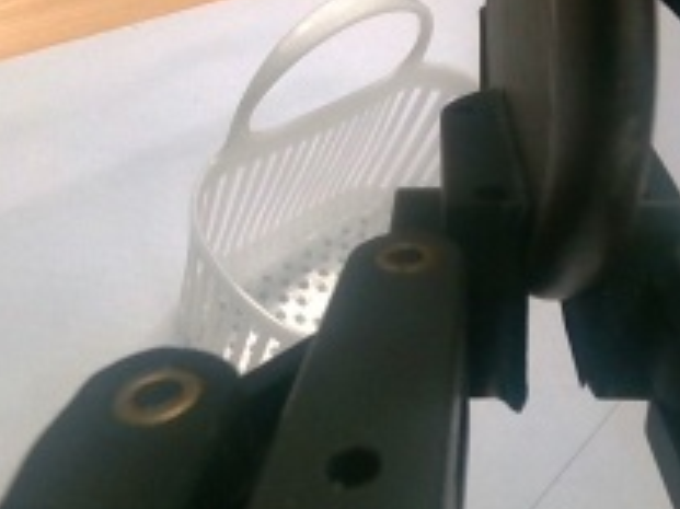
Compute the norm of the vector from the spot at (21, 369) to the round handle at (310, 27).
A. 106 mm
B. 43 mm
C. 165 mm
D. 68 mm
C

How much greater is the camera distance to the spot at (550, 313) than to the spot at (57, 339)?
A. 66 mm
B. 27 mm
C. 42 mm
A

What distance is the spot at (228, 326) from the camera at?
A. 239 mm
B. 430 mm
A

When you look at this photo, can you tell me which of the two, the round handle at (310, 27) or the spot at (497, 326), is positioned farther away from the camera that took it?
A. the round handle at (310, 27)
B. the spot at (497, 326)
A

